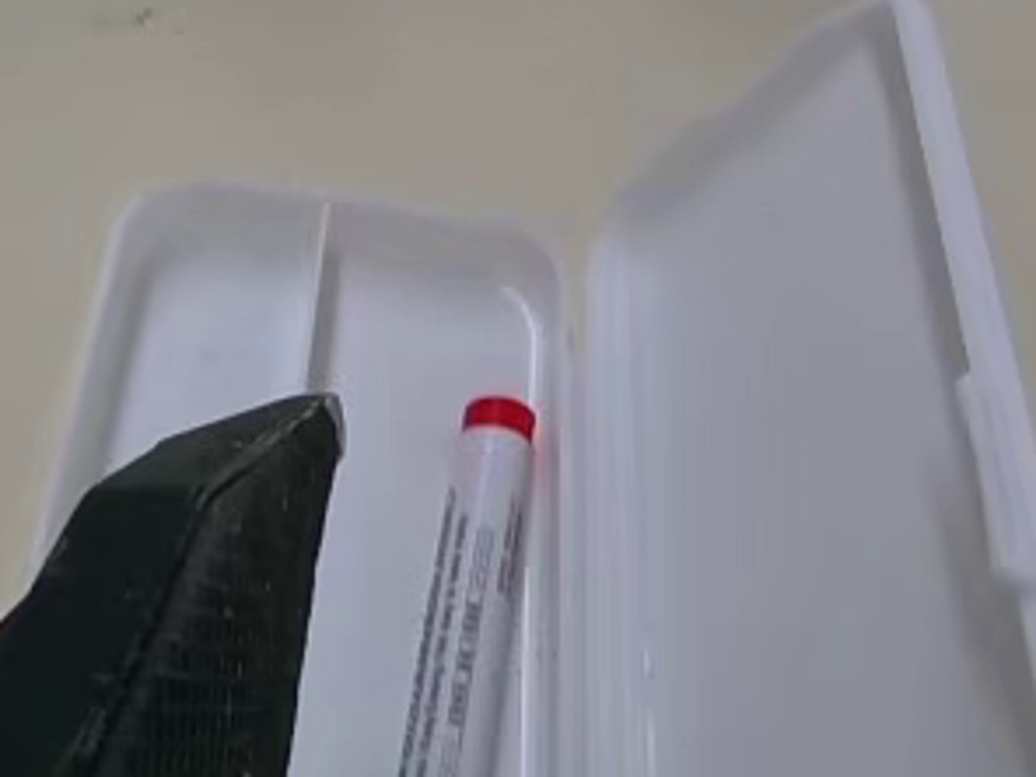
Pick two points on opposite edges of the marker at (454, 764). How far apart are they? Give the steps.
Physical size: about 1.4 cm
Endpoints: (399, 756), (489, 770)
Size in pixels = sqrt((489 - 399)^2 + (770 - 756)^2) = 91 px
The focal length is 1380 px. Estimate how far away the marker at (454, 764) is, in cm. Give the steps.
Distance from the camera = focal length * physical size / size in pixels = 1380 * 1.4 / 91 = 21.2 cm
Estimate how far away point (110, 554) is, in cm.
7.3
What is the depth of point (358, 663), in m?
0.230
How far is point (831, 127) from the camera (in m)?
0.225
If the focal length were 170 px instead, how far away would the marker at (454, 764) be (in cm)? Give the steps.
Distance from the camera = focal length * physical size / size in pixels = 170 * 1.4 / 91 = 2.6 cm
